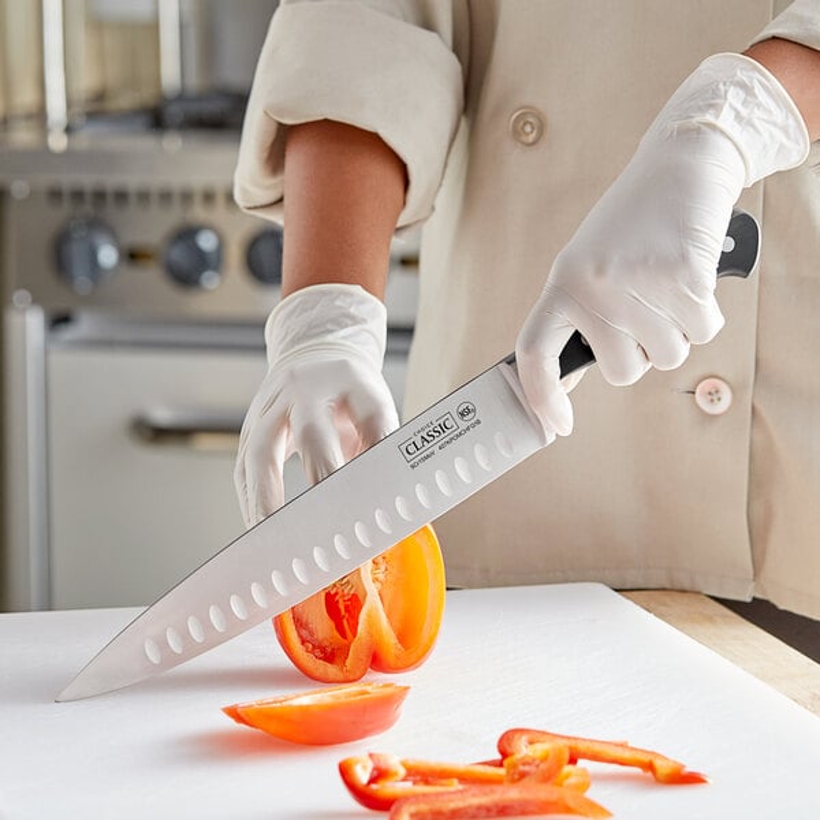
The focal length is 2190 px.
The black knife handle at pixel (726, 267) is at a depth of 997 millimeters.
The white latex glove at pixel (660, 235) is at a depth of 968 millimeters.
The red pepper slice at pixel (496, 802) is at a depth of 862 millimeters.
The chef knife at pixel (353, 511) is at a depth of 1000 millimeters.
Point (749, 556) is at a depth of 1150 millimeters.
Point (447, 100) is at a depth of 1166 millimeters.
